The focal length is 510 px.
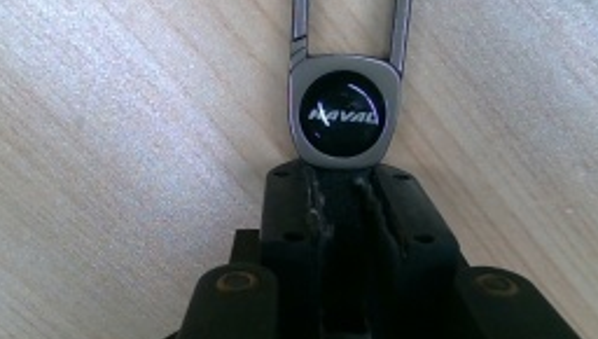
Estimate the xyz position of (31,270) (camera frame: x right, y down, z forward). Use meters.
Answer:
(-0.059, 0.022, 0.111)

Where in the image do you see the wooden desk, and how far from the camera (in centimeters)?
[12,118], 10.2 centimeters

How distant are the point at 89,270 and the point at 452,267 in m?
0.08

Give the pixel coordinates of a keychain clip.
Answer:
(349,52)

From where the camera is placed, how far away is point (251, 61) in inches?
3.92

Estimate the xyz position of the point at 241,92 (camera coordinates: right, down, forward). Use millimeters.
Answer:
(-11, -15, 101)

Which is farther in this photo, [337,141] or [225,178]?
[225,178]

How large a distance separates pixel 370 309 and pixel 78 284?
68mm

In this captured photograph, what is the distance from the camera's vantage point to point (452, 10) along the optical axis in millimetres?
97

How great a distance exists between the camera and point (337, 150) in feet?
0.27

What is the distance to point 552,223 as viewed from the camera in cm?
10.9

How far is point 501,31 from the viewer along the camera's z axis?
0.10m

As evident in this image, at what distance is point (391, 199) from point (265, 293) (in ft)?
0.08

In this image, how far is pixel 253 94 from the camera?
0.10 meters

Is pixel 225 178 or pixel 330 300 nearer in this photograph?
pixel 330 300

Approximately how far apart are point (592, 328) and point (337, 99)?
8.5 cm

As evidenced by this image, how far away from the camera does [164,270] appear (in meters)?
0.11

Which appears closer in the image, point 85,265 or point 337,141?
point 337,141

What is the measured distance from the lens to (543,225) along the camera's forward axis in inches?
4.28
